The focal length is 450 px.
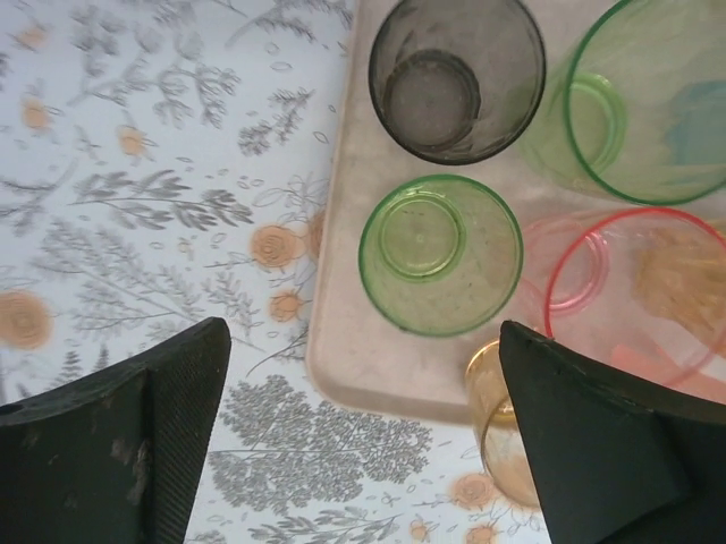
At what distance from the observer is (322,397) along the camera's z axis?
0.298 meters

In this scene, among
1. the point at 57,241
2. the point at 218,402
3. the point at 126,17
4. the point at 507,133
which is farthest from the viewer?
the point at 57,241

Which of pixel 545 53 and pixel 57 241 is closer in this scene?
pixel 545 53

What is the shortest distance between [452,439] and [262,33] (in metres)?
0.284

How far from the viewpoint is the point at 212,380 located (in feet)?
0.437

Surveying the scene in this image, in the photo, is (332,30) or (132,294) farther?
(132,294)

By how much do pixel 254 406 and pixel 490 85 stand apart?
9.74 inches

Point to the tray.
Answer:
(374, 375)

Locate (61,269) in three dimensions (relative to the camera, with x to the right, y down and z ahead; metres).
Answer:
(-0.191, -0.002, 0.283)

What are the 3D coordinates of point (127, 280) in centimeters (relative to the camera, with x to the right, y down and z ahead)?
(-14.8, 0.5, 28.4)

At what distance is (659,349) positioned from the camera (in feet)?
0.945

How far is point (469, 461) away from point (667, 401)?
0.256 meters

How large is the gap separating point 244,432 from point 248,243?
0.132 metres

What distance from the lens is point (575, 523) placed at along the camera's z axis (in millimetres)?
94

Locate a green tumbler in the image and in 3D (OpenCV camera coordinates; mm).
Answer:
[441,255], at (51, -11, 275)

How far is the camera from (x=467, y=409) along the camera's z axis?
298mm

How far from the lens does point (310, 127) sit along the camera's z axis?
26.4 cm

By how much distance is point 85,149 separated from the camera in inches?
10.52

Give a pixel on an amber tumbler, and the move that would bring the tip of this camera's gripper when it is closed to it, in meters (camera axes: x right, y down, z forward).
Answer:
(499, 438), offset (0.068, 0.062, 0.067)

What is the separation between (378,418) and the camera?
0.303 metres
